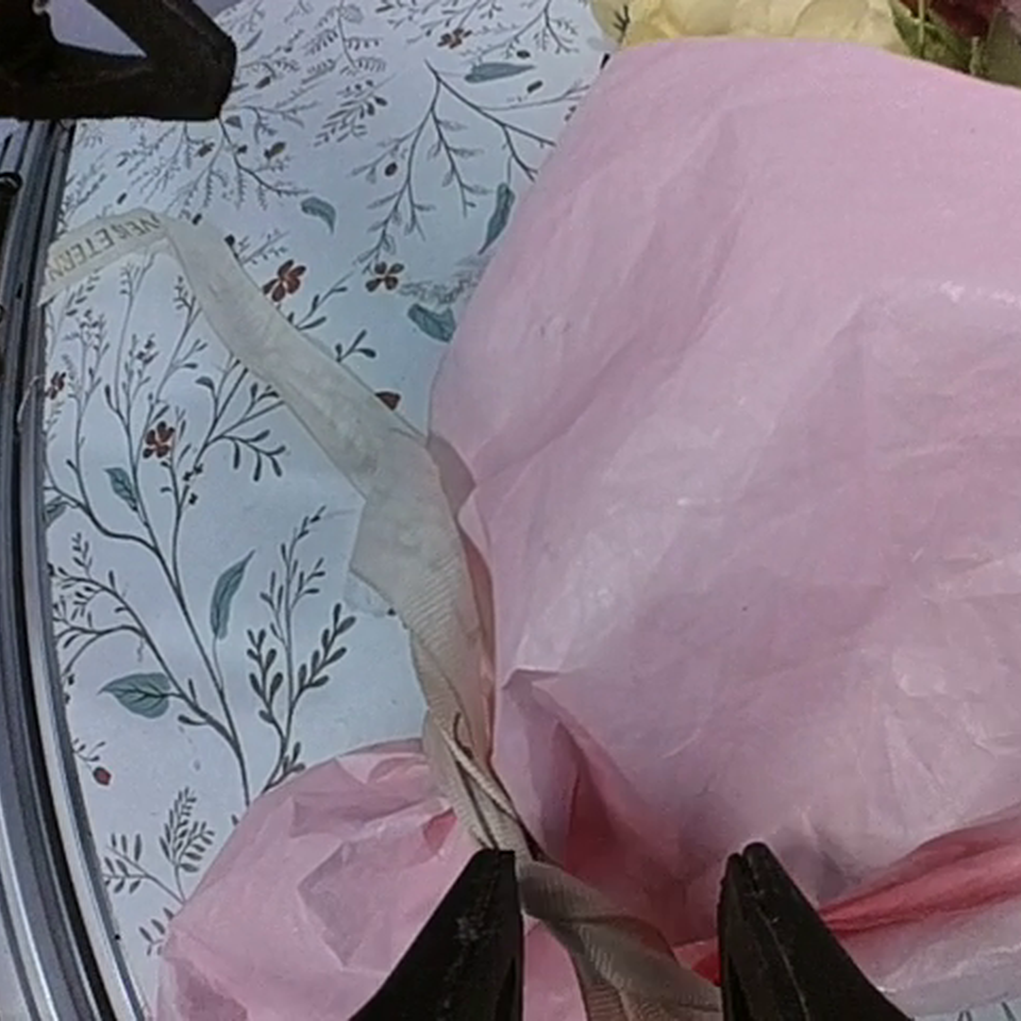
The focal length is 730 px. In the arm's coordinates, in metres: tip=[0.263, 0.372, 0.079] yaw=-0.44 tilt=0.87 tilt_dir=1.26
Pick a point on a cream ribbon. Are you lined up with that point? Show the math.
Cream ribbon: at (613, 973)
Spot straight below the gripper: (628, 870)
Error right in the image ≈ -0.002 m
Error up in the image ≈ -0.016 m
Image right, in the arm's axes = (cos(yaw), sin(yaw)) = (cos(-0.44), sin(-0.44)) = (0.905, -0.426)
Image up, in the arm's axes = (-sin(yaw), cos(yaw)) = (0.426, 0.905)
Move = error right · image right + error up · image up = -0.002 · (0.905, -0.426) + (-0.016) · (0.426, 0.905) = (-0.009, -0.014) m
Goal = tip + move = (0.263, 0.372) + (-0.009, -0.014) = (0.254, 0.358) m
Length of the move = √((-0.009)² + (-0.014)²) = 0.017 m
Lined up (within 0.02 m)? 0.017 < 0.02, so yes
